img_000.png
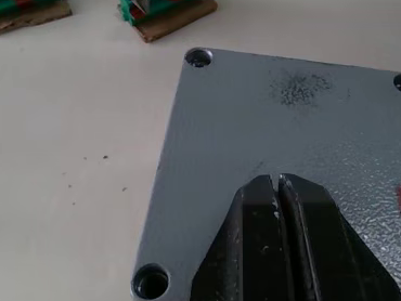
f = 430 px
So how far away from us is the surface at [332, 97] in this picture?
12.1 cm
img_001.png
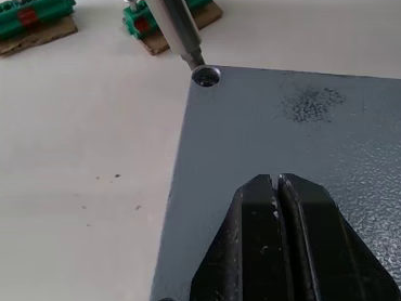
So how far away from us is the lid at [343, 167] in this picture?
10.7 cm
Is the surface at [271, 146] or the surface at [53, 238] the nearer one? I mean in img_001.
The surface at [271, 146]
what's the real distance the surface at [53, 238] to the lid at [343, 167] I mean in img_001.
11.0 cm
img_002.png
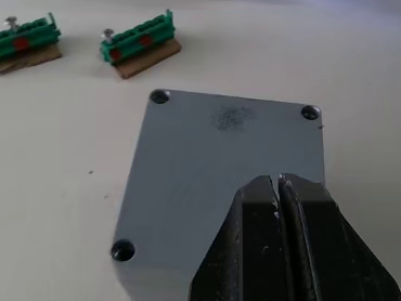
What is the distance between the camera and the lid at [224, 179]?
15.4 cm
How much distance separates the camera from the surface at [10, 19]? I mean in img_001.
20.9 cm
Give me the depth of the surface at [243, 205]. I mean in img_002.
7.6 cm
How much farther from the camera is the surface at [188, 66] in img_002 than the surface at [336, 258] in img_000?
20.1 cm
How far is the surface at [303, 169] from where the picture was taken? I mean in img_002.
15.6 cm
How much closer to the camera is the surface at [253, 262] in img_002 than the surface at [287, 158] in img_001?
4.5 cm
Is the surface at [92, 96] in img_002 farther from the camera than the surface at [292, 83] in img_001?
Yes
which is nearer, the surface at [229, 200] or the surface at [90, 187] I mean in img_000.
The surface at [229, 200]
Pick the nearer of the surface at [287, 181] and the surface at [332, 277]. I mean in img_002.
The surface at [332, 277]
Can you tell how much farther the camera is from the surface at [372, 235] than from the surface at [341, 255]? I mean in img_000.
3.2 cm
